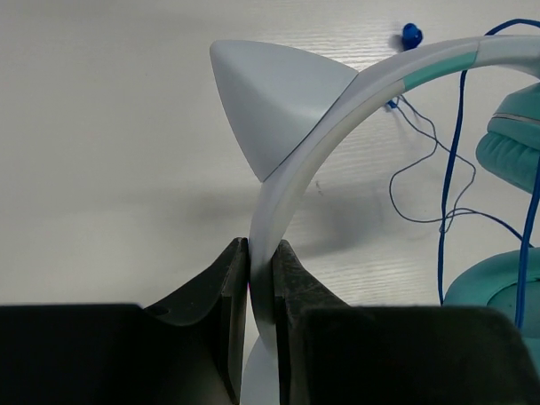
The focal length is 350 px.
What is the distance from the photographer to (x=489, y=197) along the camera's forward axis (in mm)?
311

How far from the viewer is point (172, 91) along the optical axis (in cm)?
26.8

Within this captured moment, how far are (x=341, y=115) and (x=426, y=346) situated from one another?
0.084 m

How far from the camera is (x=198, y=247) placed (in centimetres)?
28.0

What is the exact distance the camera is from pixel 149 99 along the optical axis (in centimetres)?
26.6

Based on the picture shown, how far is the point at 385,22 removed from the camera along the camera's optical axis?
0.286 meters

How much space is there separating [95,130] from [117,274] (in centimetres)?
11.3

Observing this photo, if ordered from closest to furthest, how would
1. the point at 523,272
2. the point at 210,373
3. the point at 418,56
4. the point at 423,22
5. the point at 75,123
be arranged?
the point at 210,373 < the point at 418,56 < the point at 523,272 < the point at 75,123 < the point at 423,22

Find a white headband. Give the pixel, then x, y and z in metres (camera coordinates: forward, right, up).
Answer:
(298,158), at (0.109, 0.009, 0.014)

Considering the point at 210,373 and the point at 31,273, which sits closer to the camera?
the point at 210,373

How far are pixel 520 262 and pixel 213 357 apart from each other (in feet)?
0.572

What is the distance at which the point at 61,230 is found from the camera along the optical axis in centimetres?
26.5

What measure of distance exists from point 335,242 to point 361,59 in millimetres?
153

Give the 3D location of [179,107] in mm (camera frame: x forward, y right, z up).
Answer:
(270, -70, 73)

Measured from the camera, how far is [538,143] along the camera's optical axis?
11.4 centimetres

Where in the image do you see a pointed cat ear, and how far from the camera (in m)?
[272, 105], 0.109 m

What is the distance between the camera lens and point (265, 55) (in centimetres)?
11.4

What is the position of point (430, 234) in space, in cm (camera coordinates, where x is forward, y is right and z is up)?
(30.6, 14.3, -2.9)

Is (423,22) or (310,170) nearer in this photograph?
(310,170)
